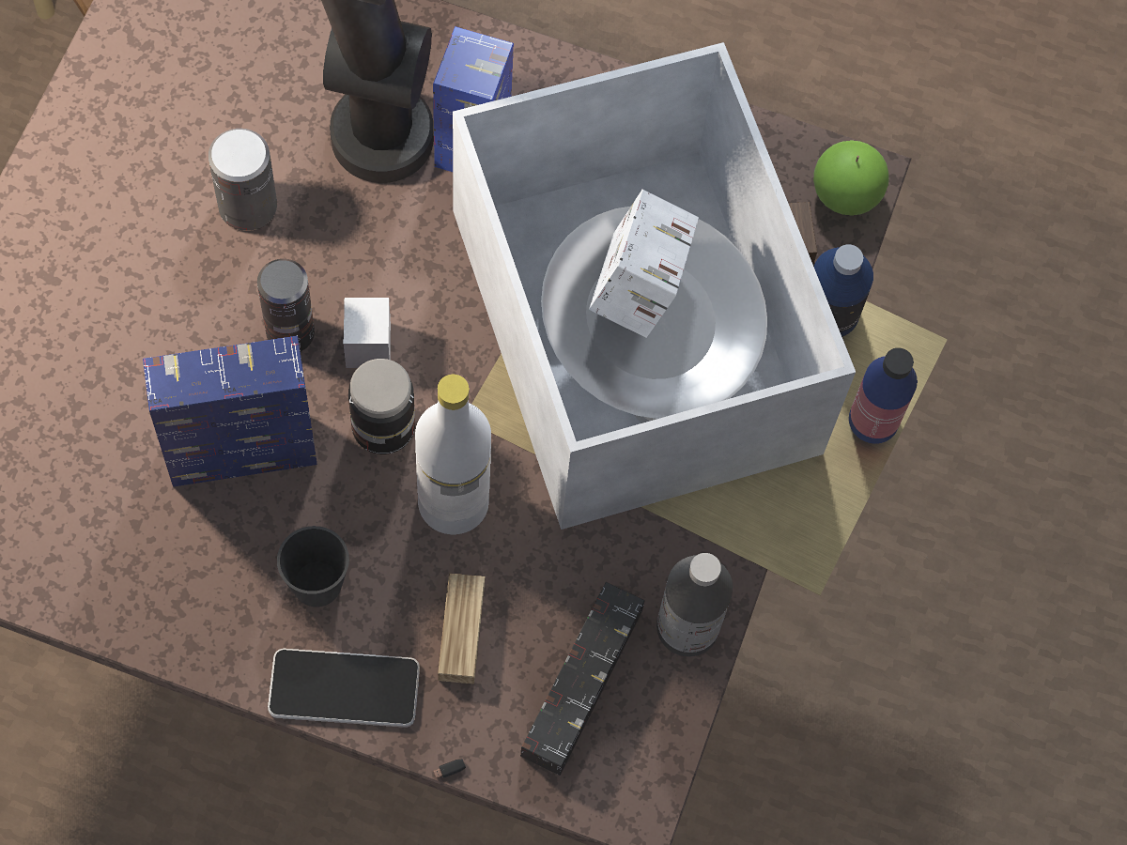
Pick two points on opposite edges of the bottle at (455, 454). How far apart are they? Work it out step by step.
Real size ≈ 7.4 cm
Edges: (416, 454), (490, 454)
Size in pixels = 490 - 416 = 74 px
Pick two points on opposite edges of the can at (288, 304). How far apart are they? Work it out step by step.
Real size ≈ 5.1 cm
Edges: (261, 308), (309, 302)
Size in pixels = sqrt((309 - 261)^2 + (308 - 302)^2) = 48 px
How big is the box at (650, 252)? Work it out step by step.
Real size ≈ 14.1 cm
Edges: (615, 322), (674, 205)
Size in pixels = sqrt((674 - 615)^2 + (322 - 205)^2) = 131 px
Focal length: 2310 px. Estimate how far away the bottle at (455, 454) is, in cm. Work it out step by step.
Distance = focal length * real size / size in pixels = 2310 * 7.4 / 74 = 231.0 cm
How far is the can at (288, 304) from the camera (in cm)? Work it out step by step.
Distance = focal length * real size / size in pixels = 2310 * 5.1 / 48 = 245.4 cm
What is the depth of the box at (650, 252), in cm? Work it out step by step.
Distance = focal length * real size / size in pixels = 2310 * 14.1 / 131 = 248.6 cm
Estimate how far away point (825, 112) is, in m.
3.66
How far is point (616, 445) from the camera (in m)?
2.29
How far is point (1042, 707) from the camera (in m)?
3.29
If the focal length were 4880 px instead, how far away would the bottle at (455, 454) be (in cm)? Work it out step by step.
Distance = focal length * real size / size in pixels = 4880 * 7.4 / 74 = 488.0 cm
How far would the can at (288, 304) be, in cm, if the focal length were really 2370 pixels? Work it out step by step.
Distance = focal length * real size / size in pixels = 2370 * 5.1 / 48 = 251.8 cm
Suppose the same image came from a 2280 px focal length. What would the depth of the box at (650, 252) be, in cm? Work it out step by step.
Distance = focal length * real size / size in pixels = 2280 * 14.1 / 131 = 245.4 cm
